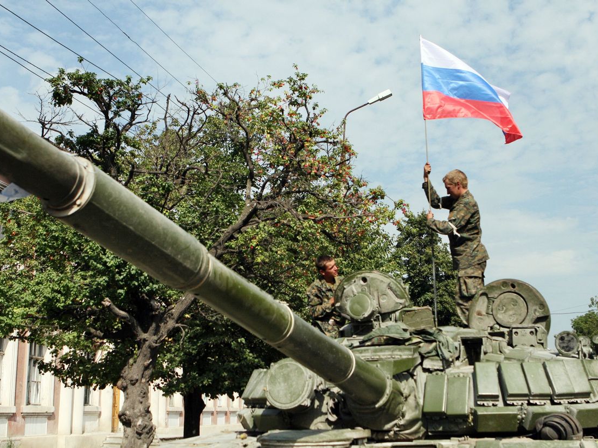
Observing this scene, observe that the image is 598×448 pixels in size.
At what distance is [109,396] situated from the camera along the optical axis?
1310 inches

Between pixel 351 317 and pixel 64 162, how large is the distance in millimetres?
5954

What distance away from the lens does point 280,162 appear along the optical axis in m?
20.8

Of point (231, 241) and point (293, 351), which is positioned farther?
point (231, 241)

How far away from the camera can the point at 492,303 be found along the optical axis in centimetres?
1102

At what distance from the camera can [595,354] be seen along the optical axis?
38.6 feet

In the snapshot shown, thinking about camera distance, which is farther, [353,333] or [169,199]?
[169,199]

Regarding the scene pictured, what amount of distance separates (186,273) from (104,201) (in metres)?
0.85

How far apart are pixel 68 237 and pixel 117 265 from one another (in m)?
1.43

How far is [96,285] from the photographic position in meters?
18.1

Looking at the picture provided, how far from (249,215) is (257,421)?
11723 mm

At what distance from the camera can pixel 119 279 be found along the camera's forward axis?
18314mm

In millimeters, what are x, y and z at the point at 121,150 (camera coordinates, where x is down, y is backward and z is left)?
(-1864, -19627, 4514)

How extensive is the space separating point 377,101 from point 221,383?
9.44m

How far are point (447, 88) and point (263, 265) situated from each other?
9.89 metres

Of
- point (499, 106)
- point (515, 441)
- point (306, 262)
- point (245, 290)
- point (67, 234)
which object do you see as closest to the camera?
point (245, 290)

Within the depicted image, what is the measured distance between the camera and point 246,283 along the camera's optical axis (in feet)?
18.9

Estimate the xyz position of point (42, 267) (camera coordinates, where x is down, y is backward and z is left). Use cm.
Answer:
(111, -1950, 649)

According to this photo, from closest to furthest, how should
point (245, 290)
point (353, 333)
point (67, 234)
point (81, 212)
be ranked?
1. point (81, 212)
2. point (245, 290)
3. point (353, 333)
4. point (67, 234)

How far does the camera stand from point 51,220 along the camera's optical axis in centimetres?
1921

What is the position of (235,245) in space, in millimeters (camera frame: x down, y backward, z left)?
(563, -20516, 1703)

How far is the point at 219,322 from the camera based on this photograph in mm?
21657
